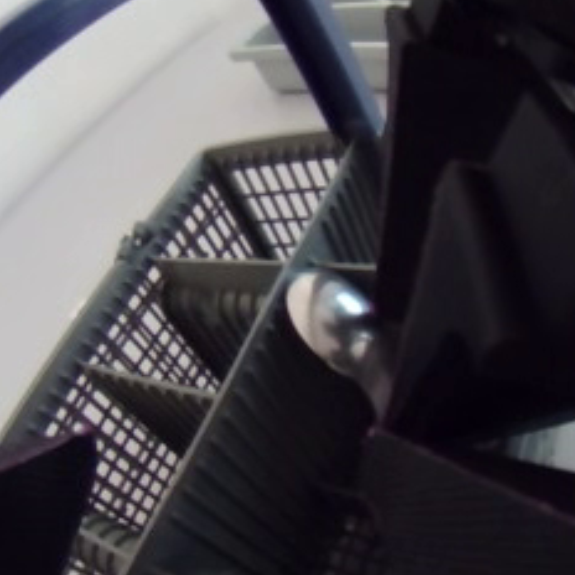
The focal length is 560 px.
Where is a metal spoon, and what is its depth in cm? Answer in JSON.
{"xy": [330, 311], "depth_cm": 14.4}
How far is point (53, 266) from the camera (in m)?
0.46
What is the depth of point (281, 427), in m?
0.17
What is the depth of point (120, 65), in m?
0.73
